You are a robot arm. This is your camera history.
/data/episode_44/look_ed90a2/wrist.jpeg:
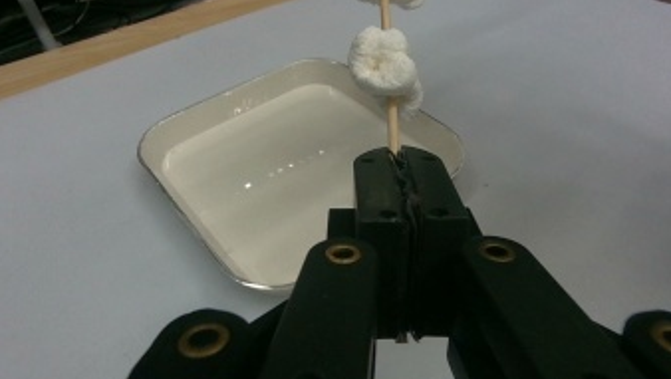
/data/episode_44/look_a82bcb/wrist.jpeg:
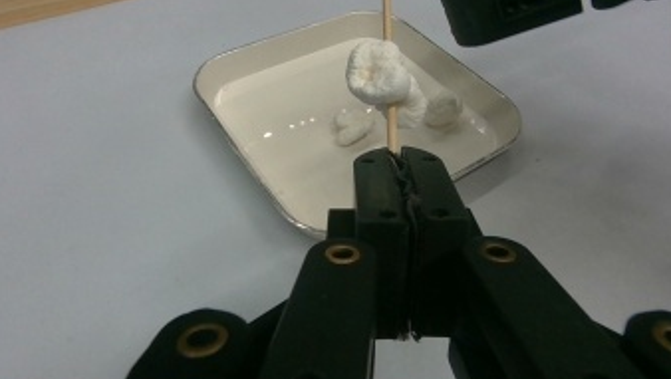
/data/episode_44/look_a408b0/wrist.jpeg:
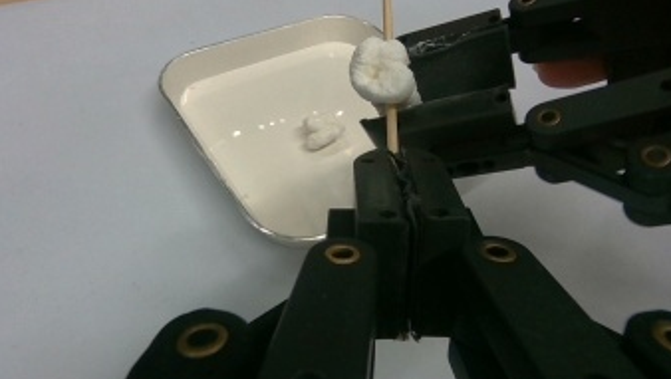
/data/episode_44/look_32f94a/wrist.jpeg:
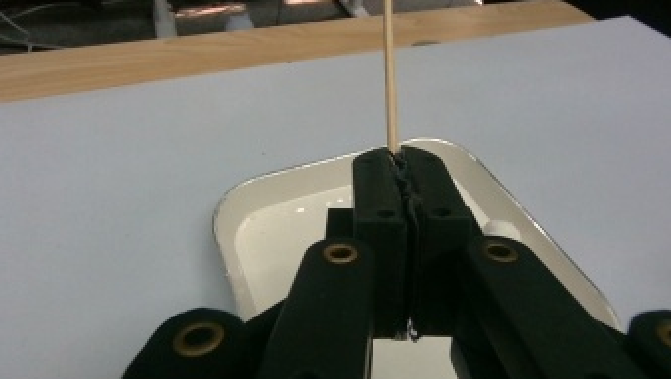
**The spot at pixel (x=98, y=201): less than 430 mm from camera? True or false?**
true

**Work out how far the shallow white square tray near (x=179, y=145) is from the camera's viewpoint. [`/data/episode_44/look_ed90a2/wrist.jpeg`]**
276 mm

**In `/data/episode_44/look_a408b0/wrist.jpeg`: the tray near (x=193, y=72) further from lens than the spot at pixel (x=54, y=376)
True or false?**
true

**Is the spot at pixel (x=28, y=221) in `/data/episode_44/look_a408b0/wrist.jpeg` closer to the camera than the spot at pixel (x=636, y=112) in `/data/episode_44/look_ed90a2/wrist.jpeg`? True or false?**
true

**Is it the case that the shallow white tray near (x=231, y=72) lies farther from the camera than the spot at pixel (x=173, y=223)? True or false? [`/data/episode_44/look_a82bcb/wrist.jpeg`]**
true

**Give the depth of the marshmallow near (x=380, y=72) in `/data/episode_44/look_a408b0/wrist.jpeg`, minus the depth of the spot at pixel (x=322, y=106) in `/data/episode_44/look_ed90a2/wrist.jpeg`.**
-205 mm

